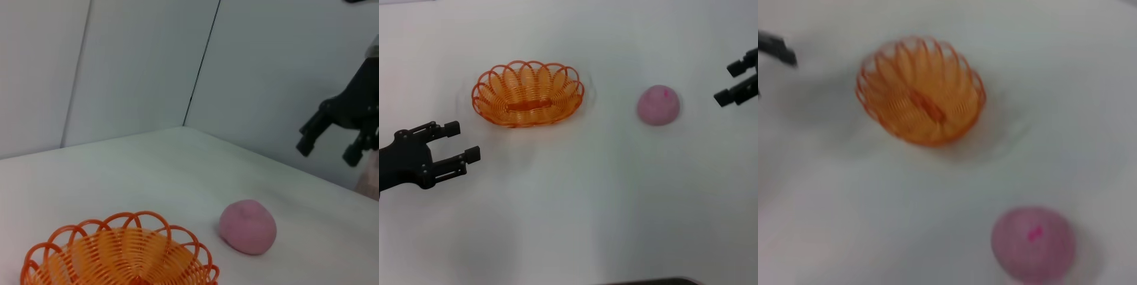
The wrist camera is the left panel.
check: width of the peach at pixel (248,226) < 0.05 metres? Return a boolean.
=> false
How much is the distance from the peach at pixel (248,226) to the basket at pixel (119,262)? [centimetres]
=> 15.9 centimetres
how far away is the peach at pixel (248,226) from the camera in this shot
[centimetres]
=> 44.5 centimetres
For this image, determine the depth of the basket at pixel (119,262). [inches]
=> 14.0 inches
